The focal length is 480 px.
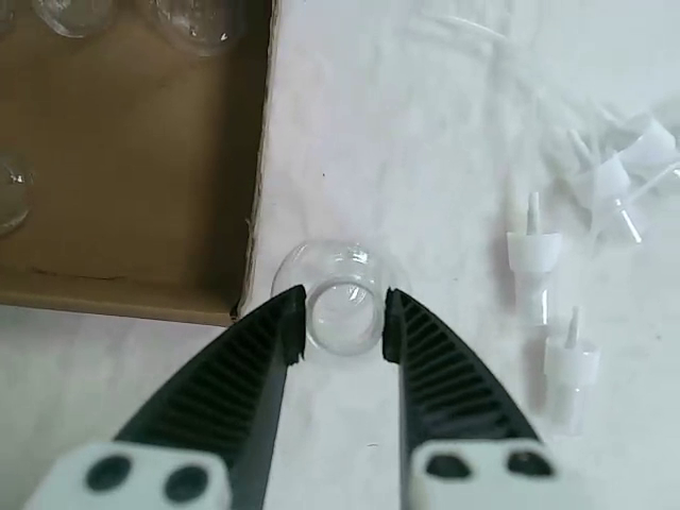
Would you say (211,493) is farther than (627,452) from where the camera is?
No

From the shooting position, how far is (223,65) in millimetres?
219

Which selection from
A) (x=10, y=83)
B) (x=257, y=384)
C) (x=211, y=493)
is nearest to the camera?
(x=211, y=493)

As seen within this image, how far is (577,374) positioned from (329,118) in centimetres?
17.1

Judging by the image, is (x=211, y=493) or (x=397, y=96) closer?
(x=211, y=493)

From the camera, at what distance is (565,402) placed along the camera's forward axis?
0.764ft

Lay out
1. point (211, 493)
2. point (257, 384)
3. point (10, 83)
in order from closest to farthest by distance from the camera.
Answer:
point (211, 493), point (257, 384), point (10, 83)

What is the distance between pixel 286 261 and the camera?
22.4 cm

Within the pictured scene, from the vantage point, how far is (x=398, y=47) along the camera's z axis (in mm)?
230

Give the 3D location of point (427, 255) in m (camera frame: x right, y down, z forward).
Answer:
(0.038, 0.000, 0.231)

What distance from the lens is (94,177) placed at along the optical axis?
21.5 cm

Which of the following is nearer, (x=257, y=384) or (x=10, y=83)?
(x=257, y=384)

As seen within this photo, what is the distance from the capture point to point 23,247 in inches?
8.29

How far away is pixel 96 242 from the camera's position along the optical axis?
0.705ft

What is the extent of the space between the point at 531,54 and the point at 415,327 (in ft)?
0.585

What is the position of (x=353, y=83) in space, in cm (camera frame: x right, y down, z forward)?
(0.2, -8.2, 22.8)

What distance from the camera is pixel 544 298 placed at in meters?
0.234

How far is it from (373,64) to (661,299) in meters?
0.186

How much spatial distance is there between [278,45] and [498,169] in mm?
120

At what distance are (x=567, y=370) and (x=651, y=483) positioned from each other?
0.077 meters

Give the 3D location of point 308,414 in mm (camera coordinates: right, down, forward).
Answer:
(-19, 75, 226)

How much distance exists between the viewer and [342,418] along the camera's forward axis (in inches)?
8.98

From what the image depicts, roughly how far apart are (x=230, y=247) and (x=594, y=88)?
19.5cm
